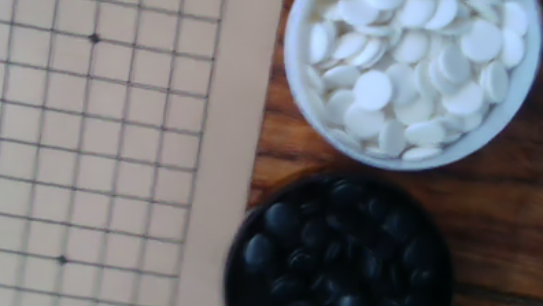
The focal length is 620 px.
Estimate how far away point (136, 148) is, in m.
0.371
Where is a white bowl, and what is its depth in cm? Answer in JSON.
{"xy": [475, 142], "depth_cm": 33.2}
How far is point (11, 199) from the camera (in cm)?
37.3
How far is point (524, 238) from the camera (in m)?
0.385
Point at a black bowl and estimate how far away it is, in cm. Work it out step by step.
Location: (346, 260)
Endpoints: (237, 234), (452, 278)
Span in pixels = sqrt((452 - 237)**2 + (278 - 234)**2) = 219 px
Physical span ~ 12.1 cm
Depth = focal length * physical span / span in pixels = 620 * 12.1 / 219 = 34.3 cm
